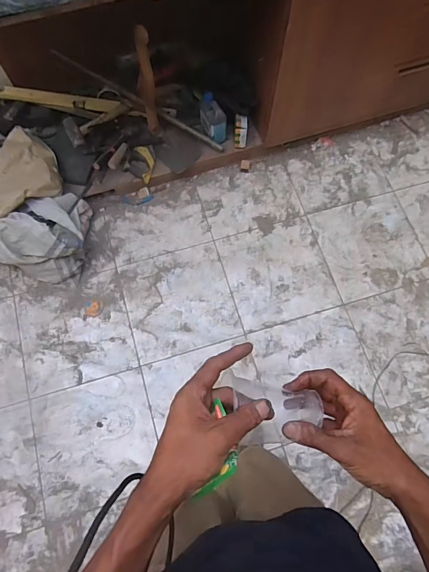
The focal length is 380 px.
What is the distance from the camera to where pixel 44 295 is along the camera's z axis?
1.43m

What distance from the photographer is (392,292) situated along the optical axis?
1.46 m

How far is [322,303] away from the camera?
142.8 centimetres

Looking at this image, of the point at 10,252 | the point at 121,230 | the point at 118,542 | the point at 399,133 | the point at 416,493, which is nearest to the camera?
the point at 118,542

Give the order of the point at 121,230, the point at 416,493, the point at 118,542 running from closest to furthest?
the point at 118,542
the point at 416,493
the point at 121,230

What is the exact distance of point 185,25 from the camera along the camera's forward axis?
1.40 metres

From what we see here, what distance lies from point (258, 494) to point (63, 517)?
0.82 metres

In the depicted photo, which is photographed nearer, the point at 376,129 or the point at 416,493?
the point at 416,493

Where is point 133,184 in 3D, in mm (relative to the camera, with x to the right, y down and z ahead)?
(-327, -412, 1535)

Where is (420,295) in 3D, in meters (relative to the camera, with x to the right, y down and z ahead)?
(0.791, 0.037, 1.452)

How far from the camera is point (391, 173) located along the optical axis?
1635 millimetres

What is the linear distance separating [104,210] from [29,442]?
89.2cm

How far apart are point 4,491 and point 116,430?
1.287 ft

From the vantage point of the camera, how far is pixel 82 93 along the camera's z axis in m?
1.60

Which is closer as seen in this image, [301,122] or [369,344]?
[369,344]

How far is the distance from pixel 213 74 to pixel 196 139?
0.24 meters

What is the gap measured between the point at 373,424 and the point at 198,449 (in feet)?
0.61

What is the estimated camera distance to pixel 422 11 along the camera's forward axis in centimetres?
123.0

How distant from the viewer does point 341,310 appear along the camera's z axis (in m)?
1.43

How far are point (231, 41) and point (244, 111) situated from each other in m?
0.23

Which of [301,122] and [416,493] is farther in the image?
[301,122]

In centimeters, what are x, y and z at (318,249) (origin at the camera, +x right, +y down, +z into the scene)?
(41.5, -14.5, 150.7)

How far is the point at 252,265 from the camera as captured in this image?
1487 mm
